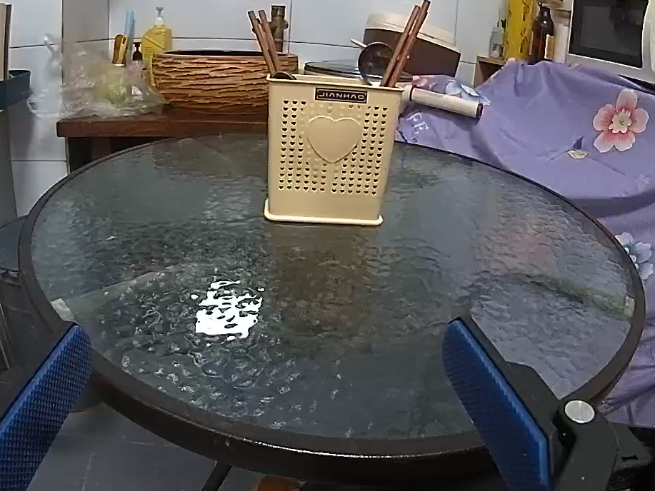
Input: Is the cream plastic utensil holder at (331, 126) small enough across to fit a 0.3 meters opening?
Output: Yes.
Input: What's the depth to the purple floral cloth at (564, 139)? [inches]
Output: About 34.9 inches.
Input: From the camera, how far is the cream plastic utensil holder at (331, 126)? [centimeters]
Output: About 44.4 centimeters.
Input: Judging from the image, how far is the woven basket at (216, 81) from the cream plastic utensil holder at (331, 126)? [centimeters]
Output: About 59.6 centimeters.
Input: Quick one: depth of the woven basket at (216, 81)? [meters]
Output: About 0.978 meters.
